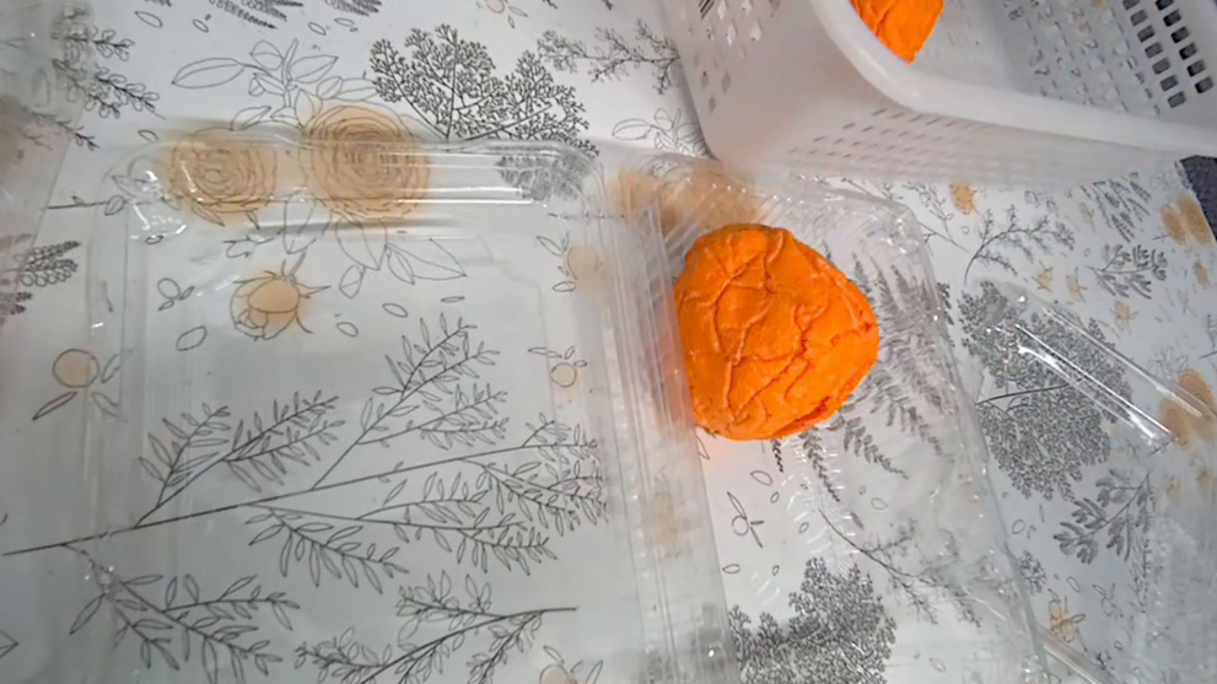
Q1. Where would the white basket located at (1075,74) land, bottom or top, once the image is given a quarter-turn counterclockwise?
A1. top

Q2. Is it false that the container located at (396,544) sits left of the photo's centre?
A2. no

Q3. Which side edge, right or left, could the container located at (396,544) reach with the shorter sideways trip?
A3. left

